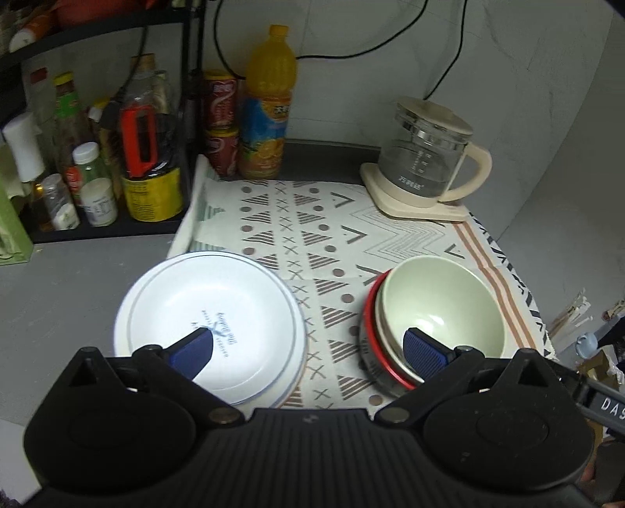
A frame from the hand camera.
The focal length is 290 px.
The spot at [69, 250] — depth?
The spot at [69, 250] sits about 352 mm away.
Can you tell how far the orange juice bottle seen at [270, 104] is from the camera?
About 414 mm from the camera.
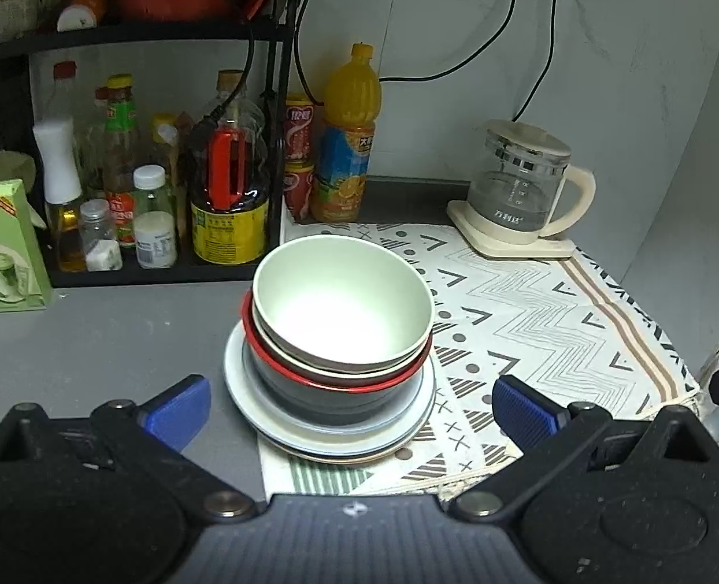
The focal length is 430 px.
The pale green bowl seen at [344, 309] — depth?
The pale green bowl seen at [344, 309] sits about 421 mm away.
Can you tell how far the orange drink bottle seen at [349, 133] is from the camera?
About 597 mm from the camera.
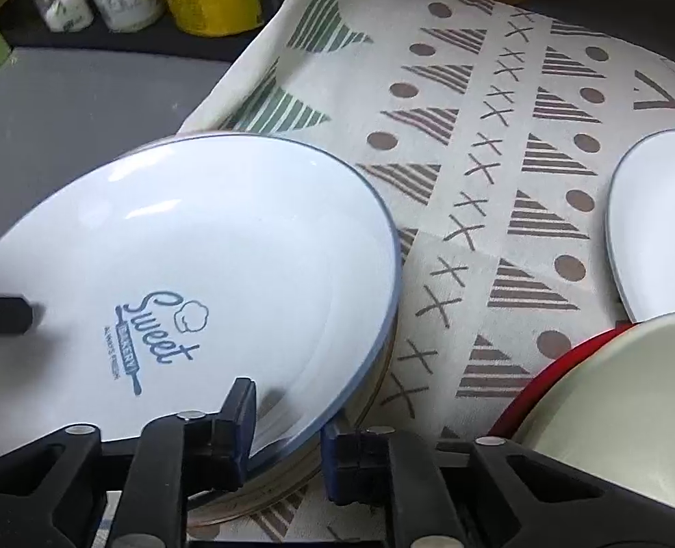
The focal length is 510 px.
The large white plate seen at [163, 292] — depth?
The large white plate seen at [163, 292] sits about 207 mm away.
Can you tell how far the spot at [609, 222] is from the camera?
About 231 mm from the camera.
